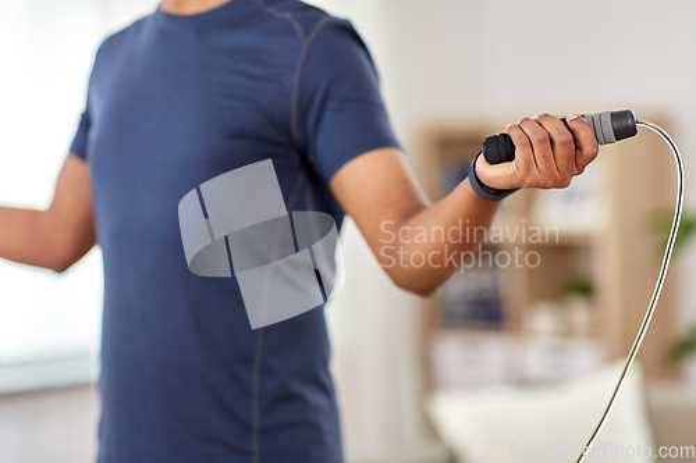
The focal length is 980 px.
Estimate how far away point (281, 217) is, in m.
1.419
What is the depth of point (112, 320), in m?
1.462
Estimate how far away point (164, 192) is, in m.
1.411
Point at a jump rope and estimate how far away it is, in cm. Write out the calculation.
Location: (610, 135)
Opposite edges: (582, 460), (599, 116)
Size in pixels = √((599 − 582)² + (460 − 116)²) = 344 px
True size ≈ 39.0 cm
Distance from the camera = focal length × true size / size in pixels = 980 × 39.0 / 344 = 111.1 cm
